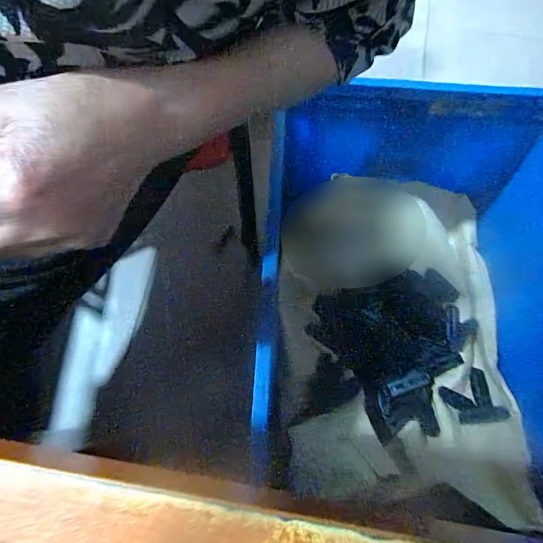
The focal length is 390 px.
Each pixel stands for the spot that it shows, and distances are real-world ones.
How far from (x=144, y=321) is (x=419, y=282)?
1.686 ft

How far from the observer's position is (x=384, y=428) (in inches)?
24.87

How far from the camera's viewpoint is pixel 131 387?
69.4 cm

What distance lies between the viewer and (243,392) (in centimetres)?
67.6

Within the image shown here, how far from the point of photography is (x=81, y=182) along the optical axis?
187mm

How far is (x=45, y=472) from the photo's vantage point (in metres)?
0.103

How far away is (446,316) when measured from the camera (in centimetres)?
69.0

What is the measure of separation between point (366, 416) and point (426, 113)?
475 millimetres

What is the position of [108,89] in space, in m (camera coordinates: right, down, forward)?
(-0.081, -0.090, 0.193)

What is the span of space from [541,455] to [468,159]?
477 millimetres

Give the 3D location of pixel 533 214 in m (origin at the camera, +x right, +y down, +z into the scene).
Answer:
(0.409, -0.089, 0.609)

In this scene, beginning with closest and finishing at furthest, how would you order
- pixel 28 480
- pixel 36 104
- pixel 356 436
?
pixel 28 480, pixel 36 104, pixel 356 436

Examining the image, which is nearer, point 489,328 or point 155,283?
point 489,328

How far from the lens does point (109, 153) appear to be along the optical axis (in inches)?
7.67

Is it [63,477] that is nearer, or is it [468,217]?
[63,477]

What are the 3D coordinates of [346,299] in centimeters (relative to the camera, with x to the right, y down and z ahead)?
(13.6, 5.1, 70.4)

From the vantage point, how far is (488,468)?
59.3 cm

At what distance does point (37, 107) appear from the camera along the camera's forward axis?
18.0 cm

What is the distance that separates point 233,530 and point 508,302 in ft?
2.287

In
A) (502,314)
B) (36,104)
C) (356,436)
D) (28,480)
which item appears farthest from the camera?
(502,314)

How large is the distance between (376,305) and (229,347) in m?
0.276

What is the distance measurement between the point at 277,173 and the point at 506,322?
1.522ft

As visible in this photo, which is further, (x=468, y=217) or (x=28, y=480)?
(x=468, y=217)
